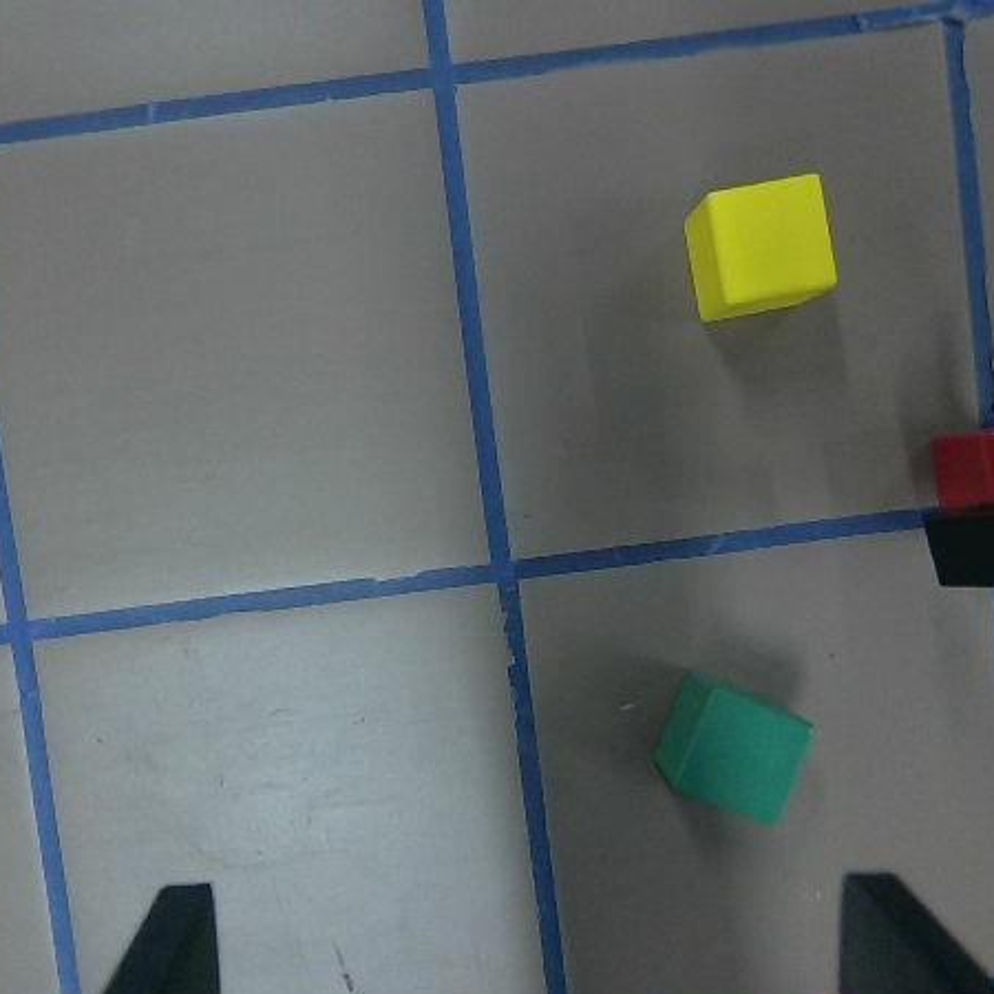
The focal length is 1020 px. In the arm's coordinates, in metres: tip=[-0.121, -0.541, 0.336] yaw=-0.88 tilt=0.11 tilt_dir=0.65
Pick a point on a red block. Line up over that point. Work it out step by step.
Red block: at (988, 464)
Spot straight below the gripper: (470, 649)
Offset right in the image ≈ 0.228 m
Offset up in the image ≈ 0.083 m
Image right, in the arm's axes = (cos(yaw), sin(yaw)) = (cos(-0.88), sin(-0.88)) = (0.637, -0.771)
Image up, in the arm's axes = (-sin(yaw), cos(yaw)) = (0.771, 0.637)
Move = offset right × image right + offset up × image up = 0.228 × (0.637, -0.771) + 0.083 × (0.771, 0.637) = (0.209, -0.123) m
Target = tip + move = (-0.121, -0.541) + (0.209, -0.123) = (0.088, -0.664) m
Length of the move = √(0.209² + (-0.123)²) = 0.243 m
Lined up before moving (within 0.02 m)? 0.243 ≥ 0.02, so no
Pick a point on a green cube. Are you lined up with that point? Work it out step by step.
Green cube: at (732, 749)
Spot straight below the gripper: (470, 649)
Offset right in the image ≈ 0.114 m
Offset up in the image ≈ -0.041 m
Image right, in the arm's axes = (cos(yaw), sin(yaw)) = (cos(-0.88), sin(-0.88)) = (0.637, -0.771)
Image up, in the arm's axes = (-sin(yaw), cos(yaw)) = (0.771, 0.637)
Move = offset right × image right + offset up × image up = 0.114 × (0.637, -0.771) + (-0.041) × (0.771, 0.637) = (0.041, -0.114) m
Target = tip + move = (-0.121, -0.541) + (0.041, -0.114) = (-0.080, -0.655) m
Length of the move = √(0.041² + (-0.114)²) = 0.121 m
Lined up (within 0.02 m)? 0.121 ≥ 0.02, so no
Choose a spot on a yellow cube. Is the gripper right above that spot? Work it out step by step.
Yellow cube: at (756, 237)
Spot straight below the gripper: (470, 649)
Offset right in the image ≈ 0.127 m
Offset up in the image ≈ 0.183 m
Image right, in the arm's axes = (cos(yaw), sin(yaw)) = (cos(-0.88), sin(-0.88)) = (0.637, -0.771)
Image up, in the arm's axes = (-sin(yaw), cos(yaw)) = (0.771, 0.637)
Move = offset right × image right + offset up × image up = 0.127 × (0.637, -0.771) + 0.183 × (0.771, 0.637) = (0.222, 0.019) m
Target = tip + move = (-0.121, -0.541) + (0.222, 0.019) = (0.101, -0.522) m
Length of the move = √(0.222² + 0.019²) = 0.223 m
Lined up (within 0.02 m)? 0.223 ≥ 0.02, so no
